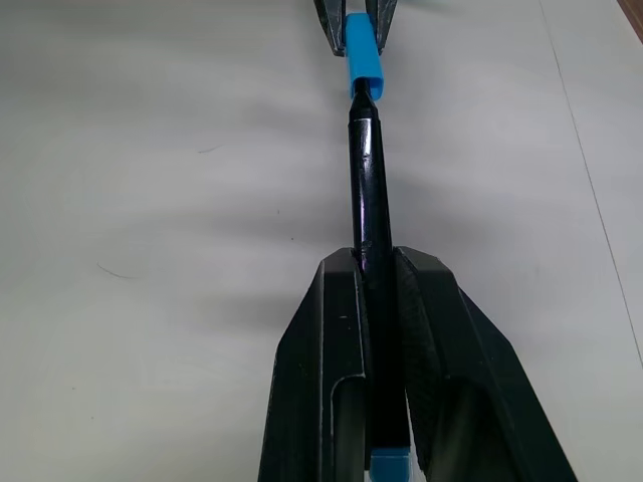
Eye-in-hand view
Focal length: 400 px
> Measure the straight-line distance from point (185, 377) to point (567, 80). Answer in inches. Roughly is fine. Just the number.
13
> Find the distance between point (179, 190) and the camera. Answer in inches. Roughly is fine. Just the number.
7
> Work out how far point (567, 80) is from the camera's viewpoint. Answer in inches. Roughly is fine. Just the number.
12
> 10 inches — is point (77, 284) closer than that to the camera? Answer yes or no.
Yes.
